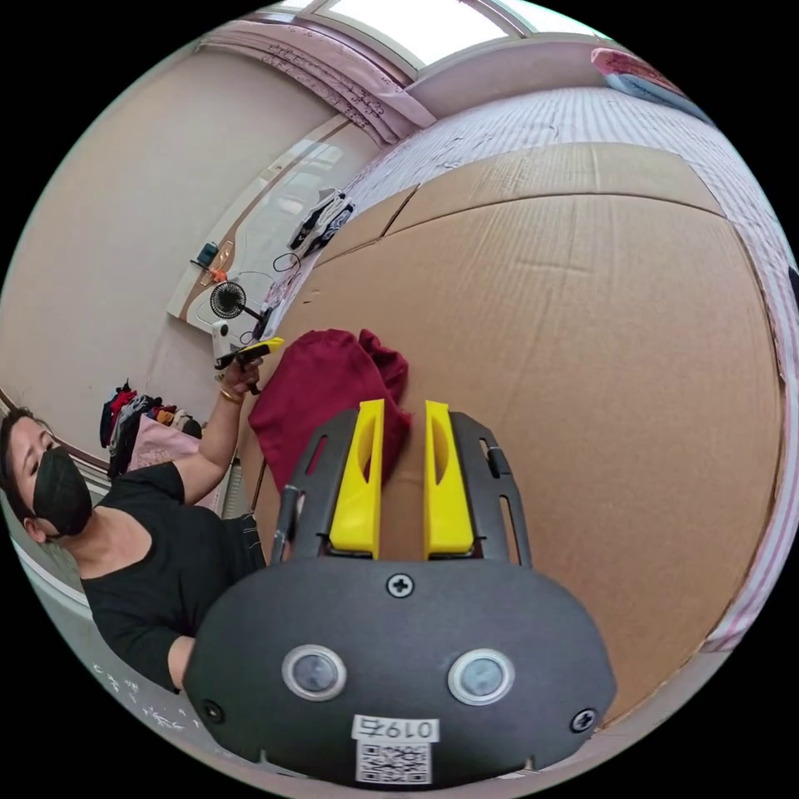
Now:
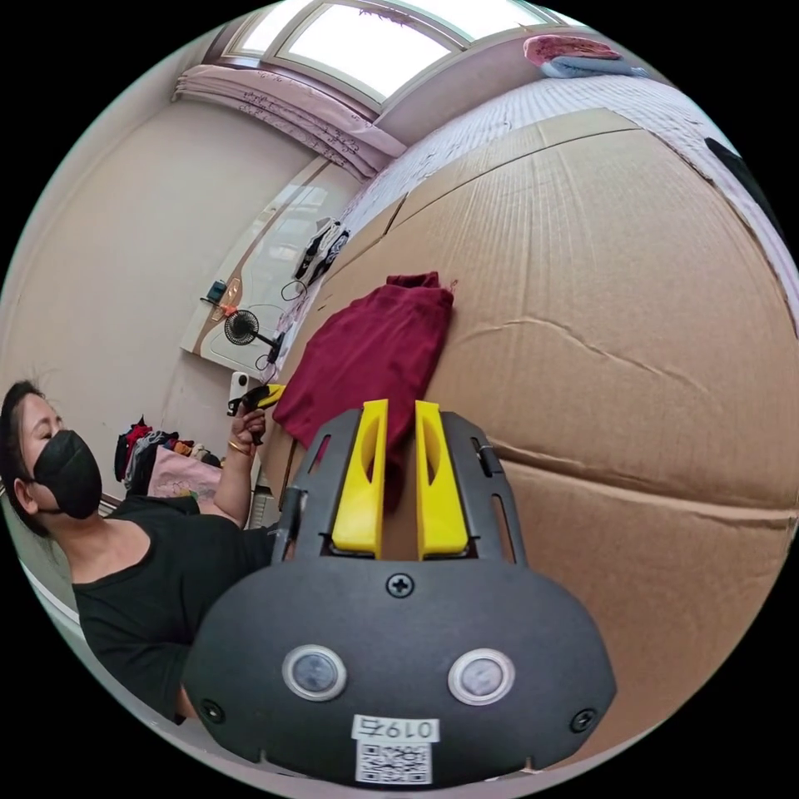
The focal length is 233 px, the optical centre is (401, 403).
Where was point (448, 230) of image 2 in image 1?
[442, 284]
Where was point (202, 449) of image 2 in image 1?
[184, 415]
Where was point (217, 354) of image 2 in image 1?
[203, 321]
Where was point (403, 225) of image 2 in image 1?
[401, 236]
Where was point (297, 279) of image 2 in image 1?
[292, 249]
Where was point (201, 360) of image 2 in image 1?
[187, 326]
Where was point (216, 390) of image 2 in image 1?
[201, 356]
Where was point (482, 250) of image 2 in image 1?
[467, 353]
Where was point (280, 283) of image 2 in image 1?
[275, 250]
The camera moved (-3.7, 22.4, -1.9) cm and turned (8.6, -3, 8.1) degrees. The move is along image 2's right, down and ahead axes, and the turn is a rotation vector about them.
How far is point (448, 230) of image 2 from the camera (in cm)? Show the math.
Same point in image 1: (442, 284)
Lens distortion: too large to triangulate
Estimated depth ≈ 44.4 cm
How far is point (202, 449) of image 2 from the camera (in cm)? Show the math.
Same point in image 1: (184, 415)
Lens distortion: too large to triangulate
Estimated depth ≈ 171.0 cm
